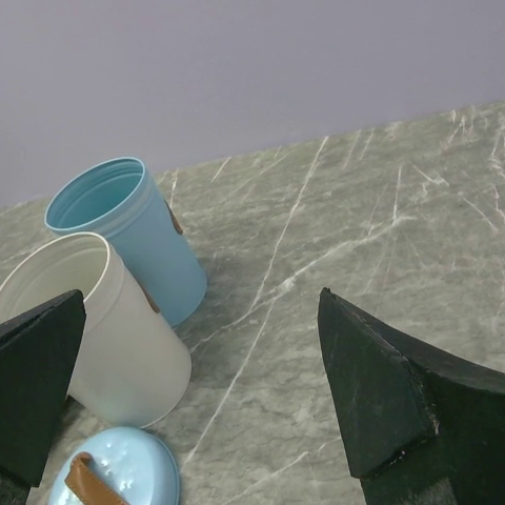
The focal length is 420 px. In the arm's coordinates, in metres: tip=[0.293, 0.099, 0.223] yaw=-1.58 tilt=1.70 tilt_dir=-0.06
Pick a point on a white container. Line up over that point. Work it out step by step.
White container: at (132, 374)
Going straight down, the gripper lands at: (322, 493)
Error right in the image ≈ -0.125 m
Error up in the image ≈ 0.081 m
Image right, in the arm's axes = (cos(yaw), sin(yaw)) = (cos(-1.58), sin(-1.58)) = (-0.009, -1.000)
Image up, in the arm's axes = (-sin(yaw), cos(yaw)) = (1.000, -0.009)
Move = error right × image right + error up × image up = -0.125 × (-0.009, -1.000) + 0.081 × (1.000, -0.009) = (0.082, 0.124) m
Target = tip + move = (0.293, 0.099) + (0.082, 0.124) = (0.375, 0.223) m
Length of the move = √(0.082² + 0.124²) = 0.149 m
Lined up before the move (within 0.02 m)? 0.149 ≥ 0.02, so no
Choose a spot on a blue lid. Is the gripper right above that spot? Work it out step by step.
Blue lid: at (134, 462)
Going straight down, the gripper lands at: (322, 493)
Error right in the image ≈ -0.136 m
Error up in the image ≈ 0.028 m
Image right, in the arm's axes = (cos(yaw), sin(yaw)) = (cos(-1.58), sin(-1.58)) = (-0.009, -1.000)
Image up, in the arm's axes = (-sin(yaw), cos(yaw)) = (1.000, -0.009)
Move = error right × image right + error up × image up = -0.136 × (-0.009, -1.000) + 0.028 × (1.000, -0.009) = (0.029, 0.136) m
Target = tip + move = (0.293, 0.099) + (0.029, 0.136) = (0.322, 0.235) m
Length of the move = √(0.029² + 0.136²) = 0.139 m
Lined up (within 0.02 m)? 0.139 ≥ 0.02, so no
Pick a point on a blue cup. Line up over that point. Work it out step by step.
Blue cup: at (132, 220)
Going straight down, the gripper lands at: (322, 493)
Error right in the image ≈ -0.106 m
Error up in the image ≈ 0.193 m
Image right, in the arm's axes = (cos(yaw), sin(yaw)) = (cos(-1.58), sin(-1.58)) = (-0.009, -1.000)
Image up, in the arm's axes = (-sin(yaw), cos(yaw)) = (1.000, -0.009)
Move = error right × image right + error up × image up = -0.106 × (-0.009, -1.000) + 0.193 × (1.000, -0.009) = (0.194, 0.104) m
Target = tip + move = (0.293, 0.099) + (0.194, 0.104) = (0.487, 0.203) m
Length of the move = √(0.194² + 0.104²) = 0.220 m
Lined up before the move (within 0.02 m)? 0.220 ≥ 0.02, so no
